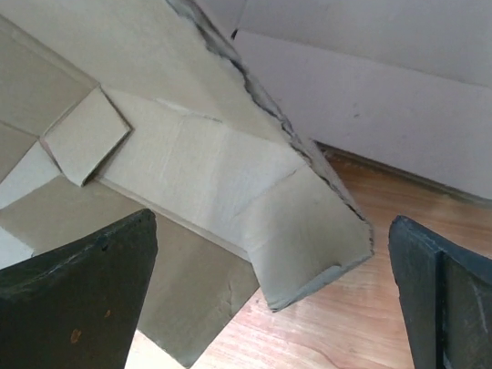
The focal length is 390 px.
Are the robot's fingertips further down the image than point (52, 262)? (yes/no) no
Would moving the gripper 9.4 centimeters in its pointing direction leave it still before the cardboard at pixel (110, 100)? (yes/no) yes
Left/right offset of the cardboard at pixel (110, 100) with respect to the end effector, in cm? 11.9 left
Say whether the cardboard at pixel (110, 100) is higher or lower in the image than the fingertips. higher
